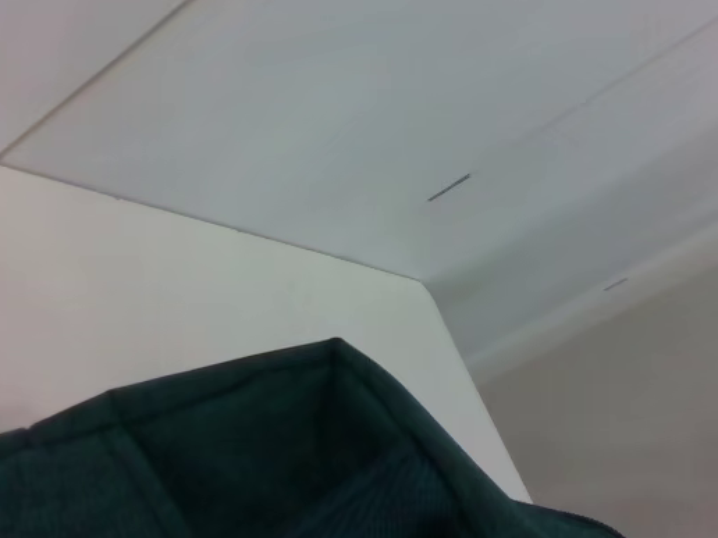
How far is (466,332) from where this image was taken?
124.5 centimetres

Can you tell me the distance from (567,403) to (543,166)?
0.880 metres

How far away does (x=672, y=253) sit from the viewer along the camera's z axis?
4.115 ft

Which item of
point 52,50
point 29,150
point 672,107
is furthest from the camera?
point 672,107

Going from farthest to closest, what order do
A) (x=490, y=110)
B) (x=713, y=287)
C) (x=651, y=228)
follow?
(x=713, y=287) > (x=651, y=228) > (x=490, y=110)

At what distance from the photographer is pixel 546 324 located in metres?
1.366

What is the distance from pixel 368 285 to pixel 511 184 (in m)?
0.169

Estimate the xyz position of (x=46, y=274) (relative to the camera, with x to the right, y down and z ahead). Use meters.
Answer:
(-0.164, 0.003, 0.446)

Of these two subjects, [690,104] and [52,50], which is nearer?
[52,50]

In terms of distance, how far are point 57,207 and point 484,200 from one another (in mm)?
416

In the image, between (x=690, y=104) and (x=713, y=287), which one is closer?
(x=690, y=104)

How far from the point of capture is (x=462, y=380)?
3.041 ft

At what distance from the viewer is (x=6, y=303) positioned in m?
0.411

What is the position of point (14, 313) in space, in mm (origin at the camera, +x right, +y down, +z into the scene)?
(-167, 22, 413)

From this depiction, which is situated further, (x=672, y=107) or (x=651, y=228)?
(x=651, y=228)

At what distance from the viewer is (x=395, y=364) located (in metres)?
0.787

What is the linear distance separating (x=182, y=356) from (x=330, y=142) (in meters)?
0.175

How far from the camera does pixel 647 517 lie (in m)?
1.485

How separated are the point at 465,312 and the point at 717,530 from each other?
67.4cm

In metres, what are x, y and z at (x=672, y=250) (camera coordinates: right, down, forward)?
(0.453, -0.026, 1.236)

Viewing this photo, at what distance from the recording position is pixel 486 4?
19.11 inches

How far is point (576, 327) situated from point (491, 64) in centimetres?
99.2

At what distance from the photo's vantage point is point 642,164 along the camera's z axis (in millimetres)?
845
